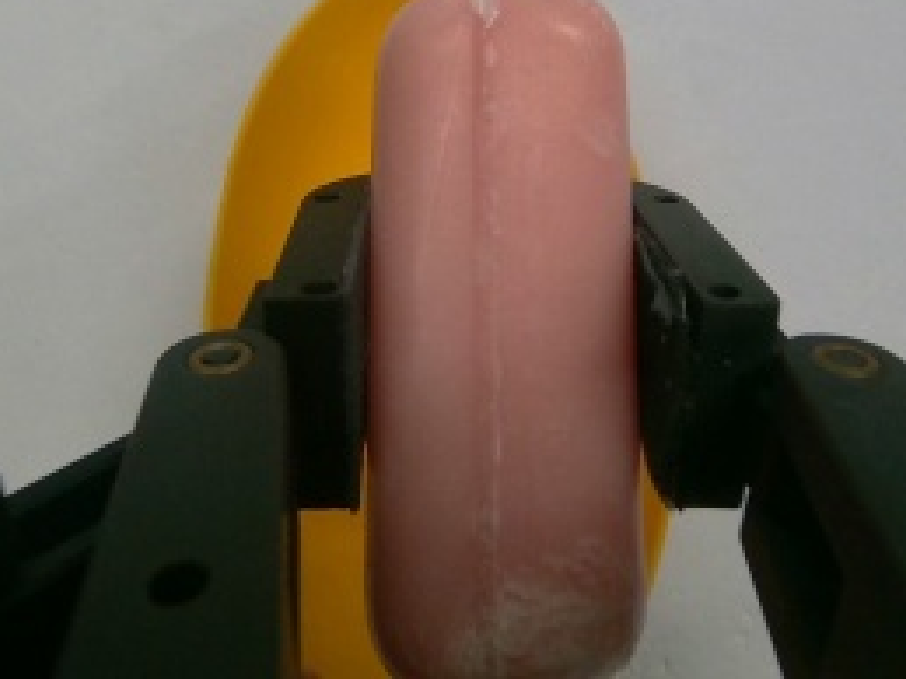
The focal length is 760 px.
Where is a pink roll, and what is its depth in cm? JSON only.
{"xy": [505, 505], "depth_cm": 6.7}
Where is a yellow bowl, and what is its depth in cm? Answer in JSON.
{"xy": [309, 113], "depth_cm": 13.6}
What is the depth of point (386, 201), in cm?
7.9
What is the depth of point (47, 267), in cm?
17.8
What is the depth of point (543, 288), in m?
0.073
